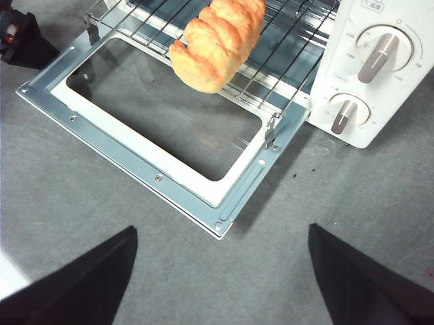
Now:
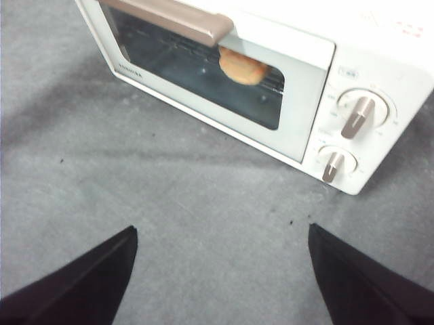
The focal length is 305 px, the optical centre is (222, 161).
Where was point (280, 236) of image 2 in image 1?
[282, 189]
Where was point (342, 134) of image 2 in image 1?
[358, 77]
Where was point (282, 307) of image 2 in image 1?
[281, 256]
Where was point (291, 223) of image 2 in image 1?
[294, 176]
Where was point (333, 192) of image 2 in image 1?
[340, 146]
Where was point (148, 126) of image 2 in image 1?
[148, 72]
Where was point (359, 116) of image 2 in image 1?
[380, 54]
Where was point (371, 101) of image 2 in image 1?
[395, 38]
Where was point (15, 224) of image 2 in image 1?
[11, 168]
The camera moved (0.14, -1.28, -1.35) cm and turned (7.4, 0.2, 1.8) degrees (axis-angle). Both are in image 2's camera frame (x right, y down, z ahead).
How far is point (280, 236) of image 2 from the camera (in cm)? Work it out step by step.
Match in image 1: (282, 189)
Lens distortion: small
Corrected for the turn = (282, 189) rotated by (-7.4, -0.2, -1.8) degrees = (284, 227)
Parallax in y = 227 - 236 = -9 px, too small to triangulate
Depth by eye: about 33.8 cm
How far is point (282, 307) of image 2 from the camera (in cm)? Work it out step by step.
Match in image 1: (281, 256)
Lens distortion: small
Corrected for the turn = (281, 256) rotated by (-7.4, -0.2, -1.8) degrees = (287, 299)
Parallax in y = 299 - 307 = -8 px, too small to triangulate
Depth by eye: about 30.4 cm
